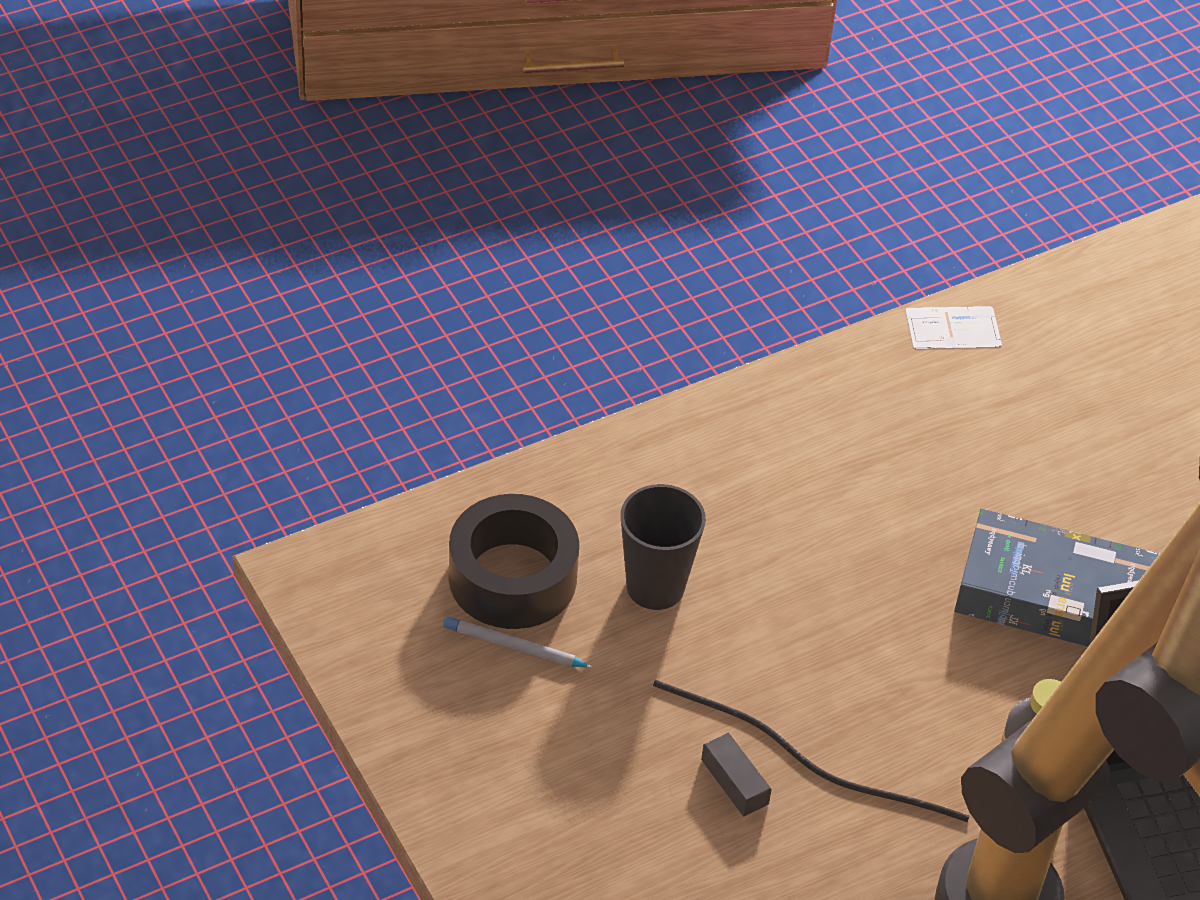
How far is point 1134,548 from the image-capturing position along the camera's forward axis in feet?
7.66

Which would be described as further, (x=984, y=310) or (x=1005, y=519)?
(x=984, y=310)

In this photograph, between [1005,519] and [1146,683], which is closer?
[1146,683]

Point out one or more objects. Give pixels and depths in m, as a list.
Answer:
- block (736, 774): 2.172 m

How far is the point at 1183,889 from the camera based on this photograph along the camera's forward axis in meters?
2.13

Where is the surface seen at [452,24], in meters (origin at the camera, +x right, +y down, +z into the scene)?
(-0.212, -0.612, 3.811)

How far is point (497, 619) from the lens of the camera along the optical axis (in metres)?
2.28

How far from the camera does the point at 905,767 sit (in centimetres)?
221.5

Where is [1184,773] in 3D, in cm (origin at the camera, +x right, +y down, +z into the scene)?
(37.7, 20.9, 171.0)

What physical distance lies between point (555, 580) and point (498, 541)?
0.10m

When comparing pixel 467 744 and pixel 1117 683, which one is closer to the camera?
pixel 1117 683

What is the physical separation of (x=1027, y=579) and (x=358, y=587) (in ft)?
1.91

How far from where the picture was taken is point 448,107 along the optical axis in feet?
12.74

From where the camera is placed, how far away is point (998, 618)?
231.5 centimetres

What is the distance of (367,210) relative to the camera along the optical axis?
3731mm

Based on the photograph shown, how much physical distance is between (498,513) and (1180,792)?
2.051 feet

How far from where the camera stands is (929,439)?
2.46 m

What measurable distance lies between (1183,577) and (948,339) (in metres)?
0.88
